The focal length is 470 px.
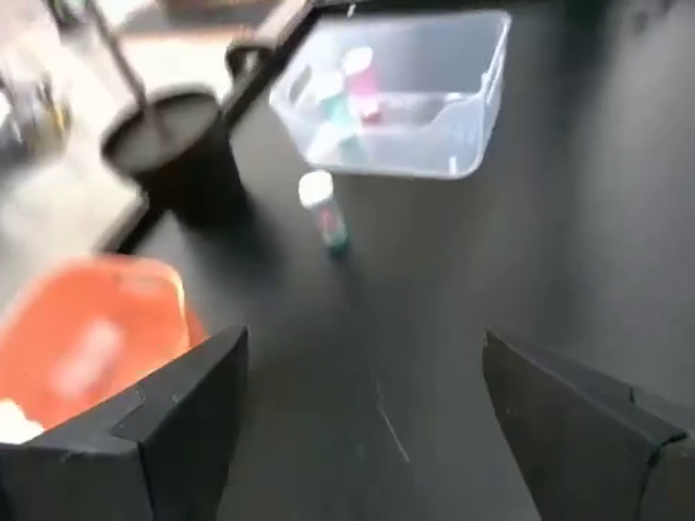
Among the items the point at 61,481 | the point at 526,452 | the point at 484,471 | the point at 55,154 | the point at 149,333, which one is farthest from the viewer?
the point at 55,154

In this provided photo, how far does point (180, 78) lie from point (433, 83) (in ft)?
8.08

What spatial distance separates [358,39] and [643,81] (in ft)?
0.88

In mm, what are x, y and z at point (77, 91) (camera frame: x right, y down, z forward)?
(-1706, -1065, 2868)

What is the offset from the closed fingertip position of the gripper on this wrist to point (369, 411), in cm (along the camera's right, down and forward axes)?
(0.9, 7.9, 19.7)

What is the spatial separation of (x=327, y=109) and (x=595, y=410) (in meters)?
0.43

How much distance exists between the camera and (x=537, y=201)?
1.250 ft

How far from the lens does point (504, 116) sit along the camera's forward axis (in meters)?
0.46

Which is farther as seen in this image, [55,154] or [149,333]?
[55,154]

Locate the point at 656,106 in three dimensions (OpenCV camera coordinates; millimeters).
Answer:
(265, -132, 413)

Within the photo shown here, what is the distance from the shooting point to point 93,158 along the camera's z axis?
7.546 ft

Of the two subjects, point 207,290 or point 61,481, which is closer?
point 61,481

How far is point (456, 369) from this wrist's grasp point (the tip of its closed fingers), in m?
0.22

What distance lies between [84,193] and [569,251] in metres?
2.27

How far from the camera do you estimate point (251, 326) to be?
374 millimetres

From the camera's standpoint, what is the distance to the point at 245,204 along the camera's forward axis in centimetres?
47.1

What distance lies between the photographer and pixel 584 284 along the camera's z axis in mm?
327

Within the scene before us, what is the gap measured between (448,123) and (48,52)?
13.534 ft

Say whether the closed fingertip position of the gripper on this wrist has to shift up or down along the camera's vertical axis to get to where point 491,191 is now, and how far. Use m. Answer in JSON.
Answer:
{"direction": "up", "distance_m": 0.078}

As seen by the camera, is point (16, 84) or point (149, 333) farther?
point (16, 84)

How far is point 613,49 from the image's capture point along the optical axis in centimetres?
47.5

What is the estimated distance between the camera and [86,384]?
13.73 inches

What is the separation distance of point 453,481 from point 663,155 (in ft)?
0.99

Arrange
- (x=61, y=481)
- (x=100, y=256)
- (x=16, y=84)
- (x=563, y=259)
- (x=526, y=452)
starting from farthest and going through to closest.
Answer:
1. (x=16, y=84)
2. (x=100, y=256)
3. (x=563, y=259)
4. (x=526, y=452)
5. (x=61, y=481)

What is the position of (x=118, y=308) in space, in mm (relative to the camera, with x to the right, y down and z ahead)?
(-189, 40, 375)

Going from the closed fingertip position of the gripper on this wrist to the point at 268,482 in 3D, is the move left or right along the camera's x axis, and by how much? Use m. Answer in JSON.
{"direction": "left", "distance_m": 0.055}

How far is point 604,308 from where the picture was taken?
0.31m
